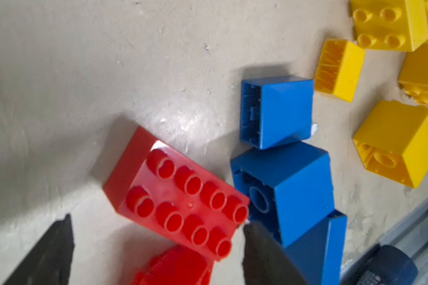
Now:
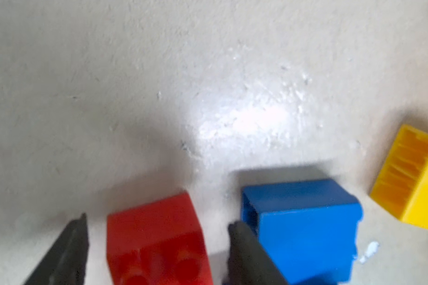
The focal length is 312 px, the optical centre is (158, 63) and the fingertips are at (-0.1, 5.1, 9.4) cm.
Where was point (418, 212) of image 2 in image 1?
[341, 88]
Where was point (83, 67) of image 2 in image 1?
out of view
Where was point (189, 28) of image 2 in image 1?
out of view
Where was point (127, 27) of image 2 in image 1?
out of view
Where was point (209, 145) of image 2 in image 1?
[222, 47]
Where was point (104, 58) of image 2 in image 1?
out of view
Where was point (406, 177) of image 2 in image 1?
[333, 68]
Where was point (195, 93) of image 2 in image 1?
[214, 7]
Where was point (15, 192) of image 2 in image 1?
[89, 82]
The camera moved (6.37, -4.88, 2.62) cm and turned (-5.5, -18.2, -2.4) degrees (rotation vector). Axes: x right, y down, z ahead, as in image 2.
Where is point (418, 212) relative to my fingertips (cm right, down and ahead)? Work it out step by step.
Same point in image 1: (341, 88)
Lens distortion: small
With the camera's turn undone = (341, 88) rotated by (5.5, 18.2, 2.4) degrees = (509, 73)
Shift in y = 73 - 212 = -139 px
Pixels from centre = 73 - 63 = 10 px
Depth = (focal length * move down - pixels from centre * move ahead) / shift = (312 * (-4.88) - 10 * 2.62) / (-139) = (-1522.56 - 26.2) / (-139) = -1548.76 / (-139) = 11.1 cm
Right of the camera: about 9.3 cm
Down from the camera: about 5.0 cm
From the fingertips = (right, down, depth) - fingertips = (9.3, 5.0, 11.1) - (-0.1, 5.1, 9.4) = (9.4, -0.1, 1.7) cm
Between the fingers? no
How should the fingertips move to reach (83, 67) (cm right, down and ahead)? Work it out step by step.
Same point in image 1: out of view, so can't triangulate
Estimated depth: about 10.5 cm
Right of the camera = (x - centre x) * depth / focal length = (83 - 158) * 10.5 / 312 = -2.5 cm
Down from the camera = (y - centre y) * depth / focal length = (67 - 63) * 10.5 / 312 = 0.1 cm
From the fingertips = (right, down, depth) - fingertips = (-2.5, 0.1, 10.5) - (-0.1, 5.1, 9.4) = (-2.4, -5.0, 1.1) cm
Between the fingers? no
